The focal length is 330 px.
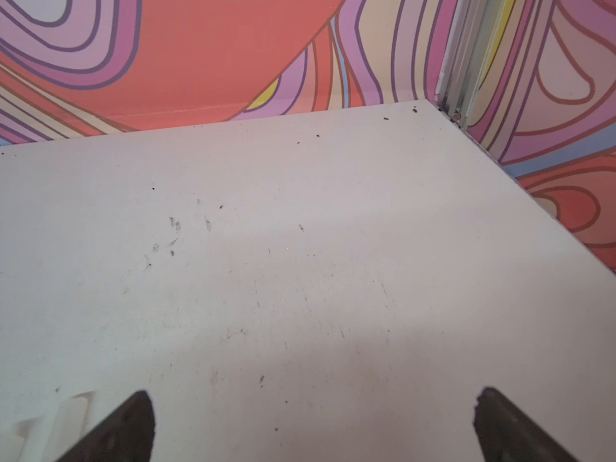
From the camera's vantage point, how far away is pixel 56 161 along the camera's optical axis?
0.328 m

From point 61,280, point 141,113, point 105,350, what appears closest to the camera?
point 105,350

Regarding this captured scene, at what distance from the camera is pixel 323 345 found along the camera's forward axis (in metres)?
0.198

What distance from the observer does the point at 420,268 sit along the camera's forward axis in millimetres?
235

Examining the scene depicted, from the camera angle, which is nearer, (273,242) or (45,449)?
(45,449)

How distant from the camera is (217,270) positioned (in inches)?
9.32

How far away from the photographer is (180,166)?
32.5 cm

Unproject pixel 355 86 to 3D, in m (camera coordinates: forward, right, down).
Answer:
(0.408, 0.060, -0.170)

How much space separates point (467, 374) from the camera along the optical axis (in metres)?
0.184

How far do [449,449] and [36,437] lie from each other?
7.85 inches

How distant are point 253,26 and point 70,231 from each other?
0.253 metres

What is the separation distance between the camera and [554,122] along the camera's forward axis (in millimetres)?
305

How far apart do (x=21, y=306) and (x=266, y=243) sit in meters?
0.159

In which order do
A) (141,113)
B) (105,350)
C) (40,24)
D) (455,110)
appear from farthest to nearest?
(455,110)
(141,113)
(40,24)
(105,350)

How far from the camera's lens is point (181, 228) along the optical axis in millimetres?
267

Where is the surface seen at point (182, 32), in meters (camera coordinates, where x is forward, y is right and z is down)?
(0.340, -0.129, -0.192)

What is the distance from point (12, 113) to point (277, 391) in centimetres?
39.6

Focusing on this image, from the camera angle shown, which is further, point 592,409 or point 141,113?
point 141,113

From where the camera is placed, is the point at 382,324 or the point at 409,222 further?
the point at 409,222

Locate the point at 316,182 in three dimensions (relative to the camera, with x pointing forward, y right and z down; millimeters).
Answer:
(306, 8, -42)

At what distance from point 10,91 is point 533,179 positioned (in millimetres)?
548

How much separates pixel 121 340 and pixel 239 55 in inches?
11.54

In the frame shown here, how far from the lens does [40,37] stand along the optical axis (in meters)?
0.321
